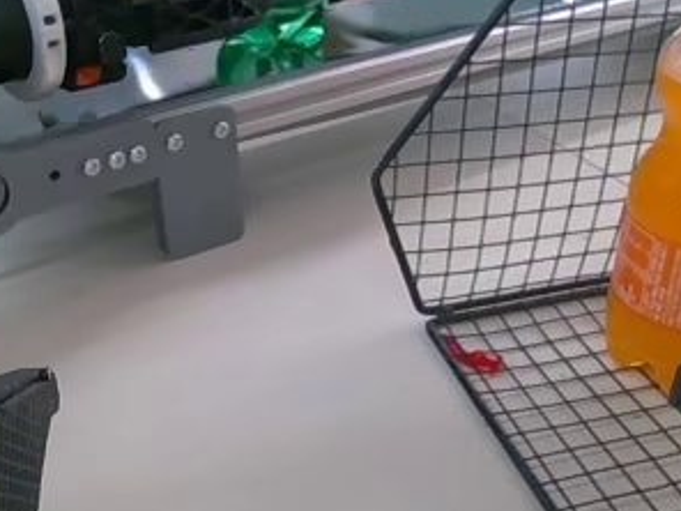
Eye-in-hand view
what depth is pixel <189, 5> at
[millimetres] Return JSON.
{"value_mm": 401}
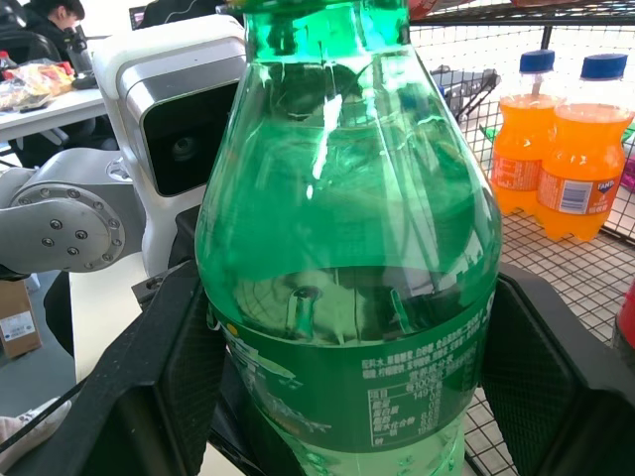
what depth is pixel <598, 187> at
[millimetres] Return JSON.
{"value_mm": 327}
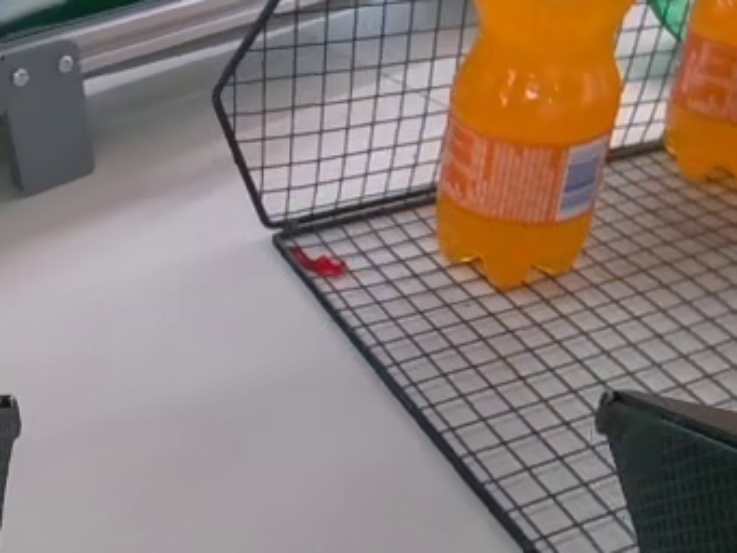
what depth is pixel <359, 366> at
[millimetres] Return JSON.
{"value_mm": 311}
